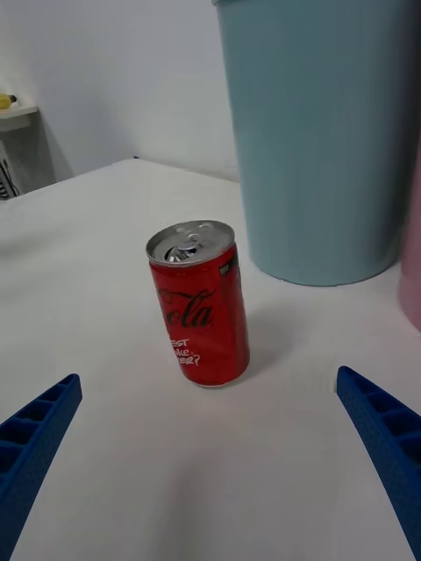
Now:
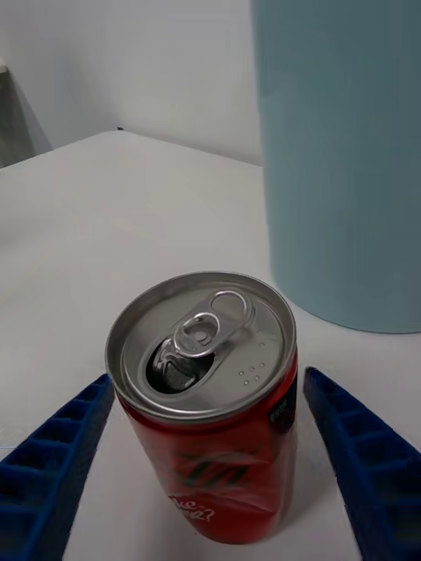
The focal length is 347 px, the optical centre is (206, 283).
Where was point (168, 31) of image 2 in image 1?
[177, 82]
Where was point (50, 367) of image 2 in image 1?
[93, 313]
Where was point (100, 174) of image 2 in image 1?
[121, 192]
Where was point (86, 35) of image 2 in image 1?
[110, 83]
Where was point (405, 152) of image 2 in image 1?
[311, 162]
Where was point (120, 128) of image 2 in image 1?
[136, 157]
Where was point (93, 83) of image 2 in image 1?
[114, 120]
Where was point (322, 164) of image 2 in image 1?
[269, 171]
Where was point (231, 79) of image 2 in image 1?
[226, 117]
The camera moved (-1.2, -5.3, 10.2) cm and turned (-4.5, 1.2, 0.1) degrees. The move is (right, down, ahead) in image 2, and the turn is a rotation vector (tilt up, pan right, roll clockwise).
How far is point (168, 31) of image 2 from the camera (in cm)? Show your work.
Match in image 1: (177, 82)
Lens distortion: too large to triangulate
Estimated depth ≈ 46.1 cm
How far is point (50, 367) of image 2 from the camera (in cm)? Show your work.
Match in image 1: (93, 313)
Lens distortion: small
Corrected for the turn = (93, 313) rotated by (4.5, -1.2, -0.1) degrees = (85, 286)
Disparity in y = 286 - 367 = -81 px
Pixels from centre = 286 - 283 = 3 px
Depth = (focal length * move down - pixels from centre * move ahead) / disparity = (347 * (-5.3) - 3 * 10.2) / (-81) = (-1839.1 - 30.6) / (-81) = -1869.7 / (-81) = 23.1 cm
